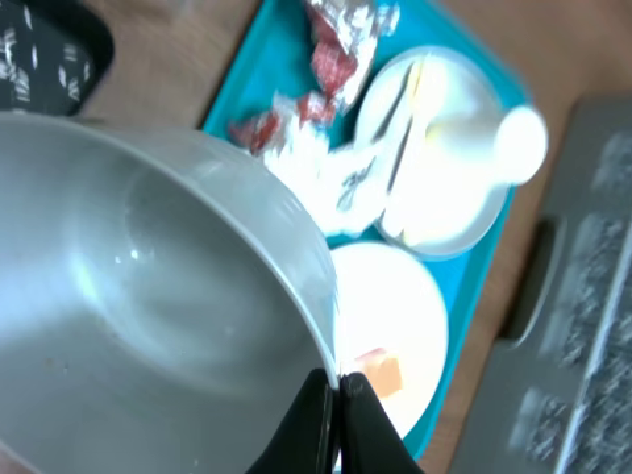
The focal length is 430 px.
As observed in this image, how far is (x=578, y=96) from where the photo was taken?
19.96 inches

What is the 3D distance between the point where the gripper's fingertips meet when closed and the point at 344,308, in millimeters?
274

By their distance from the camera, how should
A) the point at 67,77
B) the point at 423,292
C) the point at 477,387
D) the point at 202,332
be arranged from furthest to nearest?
the point at 477,387 > the point at 423,292 > the point at 67,77 > the point at 202,332

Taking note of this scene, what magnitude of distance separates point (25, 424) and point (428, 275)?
1.049ft

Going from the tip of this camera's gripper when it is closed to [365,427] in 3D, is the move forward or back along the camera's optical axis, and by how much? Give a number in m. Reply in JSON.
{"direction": "back", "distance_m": 0.029}

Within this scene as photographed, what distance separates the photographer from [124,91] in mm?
291

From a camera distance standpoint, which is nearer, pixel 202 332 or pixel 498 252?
pixel 202 332

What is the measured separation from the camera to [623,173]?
422 mm

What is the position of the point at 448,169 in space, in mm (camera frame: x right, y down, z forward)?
(117, -60, 372)

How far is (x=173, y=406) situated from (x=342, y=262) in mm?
220

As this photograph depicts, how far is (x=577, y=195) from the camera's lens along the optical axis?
453mm

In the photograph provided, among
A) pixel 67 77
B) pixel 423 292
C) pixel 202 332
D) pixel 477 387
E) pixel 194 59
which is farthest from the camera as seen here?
pixel 477 387

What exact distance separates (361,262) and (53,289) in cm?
25.9

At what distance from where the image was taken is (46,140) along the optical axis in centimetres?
10.5

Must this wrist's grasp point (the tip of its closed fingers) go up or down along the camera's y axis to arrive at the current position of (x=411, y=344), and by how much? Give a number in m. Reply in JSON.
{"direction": "down", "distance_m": 0.068}

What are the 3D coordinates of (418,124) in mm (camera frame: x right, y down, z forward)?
(91, -100, 376)

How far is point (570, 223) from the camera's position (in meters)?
0.448

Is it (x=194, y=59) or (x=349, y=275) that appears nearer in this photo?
(x=194, y=59)

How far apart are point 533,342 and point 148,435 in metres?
0.401

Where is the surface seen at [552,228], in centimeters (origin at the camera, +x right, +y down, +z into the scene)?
(26.5, -1.0, 46.4)

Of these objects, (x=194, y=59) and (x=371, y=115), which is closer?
(x=194, y=59)

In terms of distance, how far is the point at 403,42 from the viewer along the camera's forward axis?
38.1 centimetres

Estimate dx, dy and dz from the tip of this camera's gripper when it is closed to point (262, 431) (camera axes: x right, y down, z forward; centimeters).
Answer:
(-2.2, 3.2, 5.1)

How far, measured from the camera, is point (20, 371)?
5.16 inches

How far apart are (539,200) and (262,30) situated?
0.358 m

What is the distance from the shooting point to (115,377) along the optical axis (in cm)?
15.1

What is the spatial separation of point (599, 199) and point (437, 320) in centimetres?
22.0
